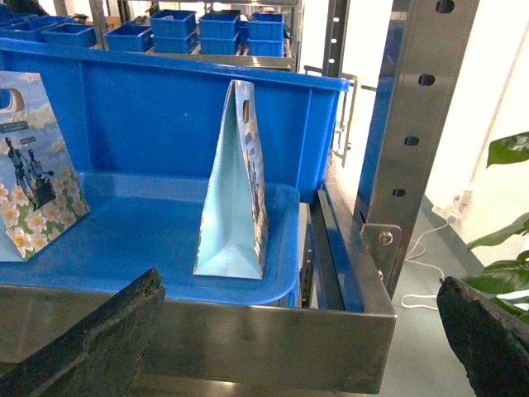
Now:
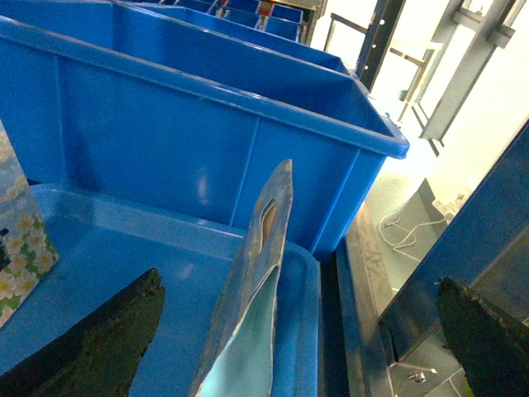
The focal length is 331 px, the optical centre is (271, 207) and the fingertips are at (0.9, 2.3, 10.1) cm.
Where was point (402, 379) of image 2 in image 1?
[372, 239]
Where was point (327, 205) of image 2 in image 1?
[299, 142]
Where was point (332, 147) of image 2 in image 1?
[291, 93]
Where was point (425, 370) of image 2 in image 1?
[390, 226]
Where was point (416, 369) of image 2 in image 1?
[382, 226]
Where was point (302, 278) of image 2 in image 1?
[286, 199]
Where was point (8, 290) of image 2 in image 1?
[55, 217]
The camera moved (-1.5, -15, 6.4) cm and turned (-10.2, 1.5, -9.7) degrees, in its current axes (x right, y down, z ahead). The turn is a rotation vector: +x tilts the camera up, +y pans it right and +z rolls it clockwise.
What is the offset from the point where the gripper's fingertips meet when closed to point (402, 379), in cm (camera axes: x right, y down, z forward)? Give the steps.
Match in image 1: (372, 239)
Lens distortion: small
With the camera's turn undone = (372, 239) rotated by (10.2, -1.5, 9.7) degrees = (360, 196)
Parallax in y = 196 - 379 = -183 px
Pixels from centre = 196 - 207 = -11 px
Depth = (focal length * move down - pixels from centre * move ahead) / parallax = (331 * (-15) - (-11) * 6.4) / (-183) = (-4965 - (-70.4)) / (-183) = -4894.6 / (-183) = 26.7 cm
Right of the camera = (x - centre x) * depth / focal length = (402 - 271) * 26.7 / 331 = 10.6 cm
Down from the camera = (y - centre y) * depth / focal length = (379 - 207) * 26.7 / 331 = 13.9 cm
Offset = (right, down, depth) - fingertips = (10.6, 13.9, 26.7) - (0.9, 2.3, 10.1) = (9.7, 11.6, 16.6) cm
Between the fingers? no
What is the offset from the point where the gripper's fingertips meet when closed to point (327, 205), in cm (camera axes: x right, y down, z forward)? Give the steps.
Match in image 1: (299, 142)
Lens distortion: small
With the camera's turn undone = (299, 142) rotated by (10.2, -1.5, 9.7) degrees = (308, 84)
Parallax in y = 84 - 205 = -121 px
Pixels from centre = 84 - 207 = -123 px
Depth = (focal length * move down - pixels from centre * move ahead) / parallax = (331 * (-15) - (-123) * 6.4) / (-121) = (-4965 - (-787.2)) / (-121) = -4177.8 / (-121) = 34.5 cm
Right of the camera = (x - centre x) * depth / focal length = (327 - 271) * 34.5 / 331 = 5.8 cm
Down from the camera = (y - centre y) * depth / focal length = (205 - 207) * 34.5 / 331 = -0.2 cm
Offset = (right, down, depth) - fingertips = (5.8, -0.2, 34.5) - (0.9, 2.3, 10.1) = (4.9, -2.5, 24.4) cm
Between the fingers? no
